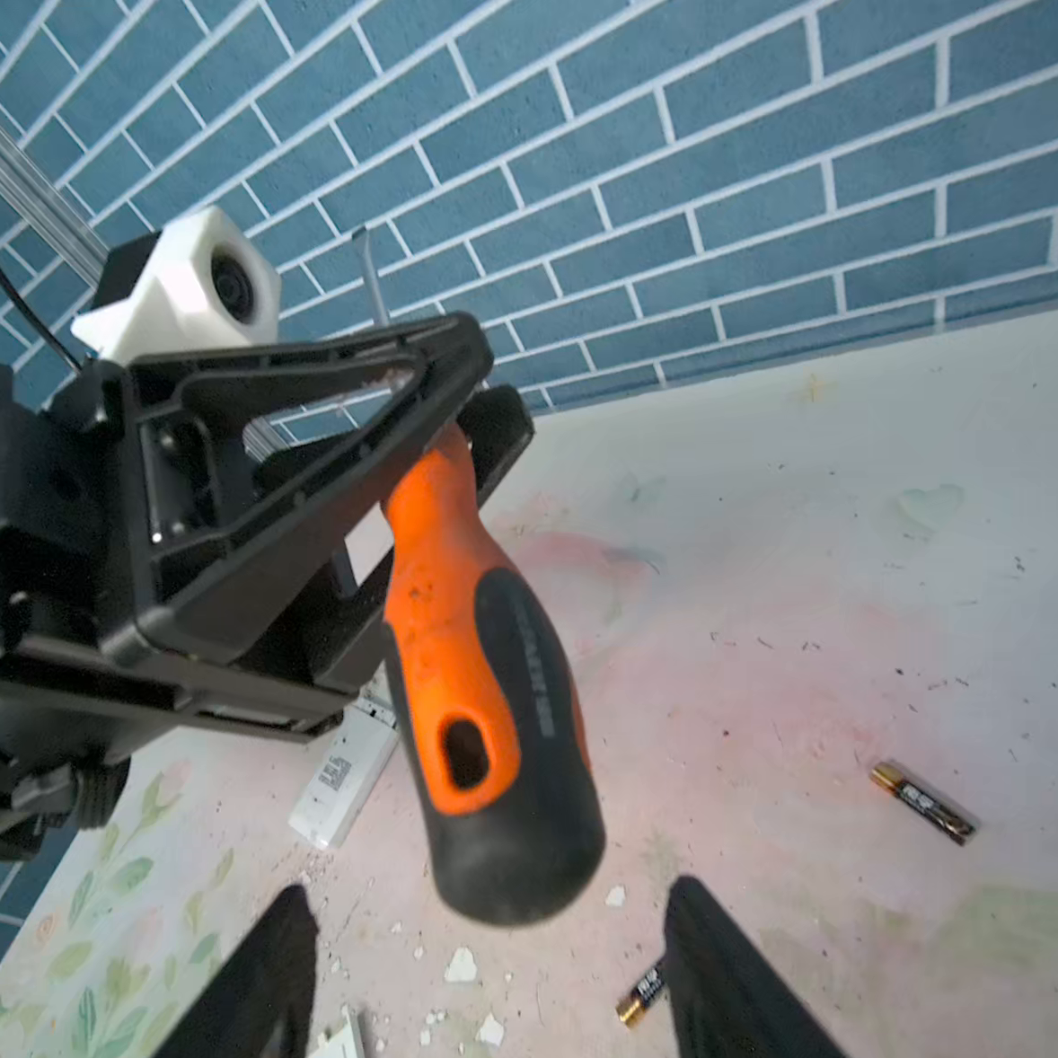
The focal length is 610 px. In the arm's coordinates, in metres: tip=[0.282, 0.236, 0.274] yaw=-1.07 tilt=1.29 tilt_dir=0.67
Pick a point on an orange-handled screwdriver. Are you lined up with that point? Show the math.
Orange-handled screwdriver: at (480, 675)
Going straight down, the gripper lands at: (474, 912)
Error right in the picture ≈ 0.016 m
Error up in the picture ≈ 0.020 m
Picture right, in the arm's axes = (cos(yaw), sin(yaw)) = (cos(-1.07), sin(-1.07)) = (0.480, -0.877)
Picture up, in the arm's axes = (-sin(yaw), cos(yaw)) = (0.877, 0.480)
Move = error right × picture right + error up × picture up = 0.016 × (0.480, -0.877) + 0.020 × (0.877, 0.480) = (0.025, -0.004) m
Target = tip + move = (0.282, 0.236) + (0.025, -0.004) = (0.307, 0.232) m
Length of the move = √(0.025² + (-0.004)²) = 0.025 m
Lined up (within 0.02 m)? 0.025 ≥ 0.02, so no
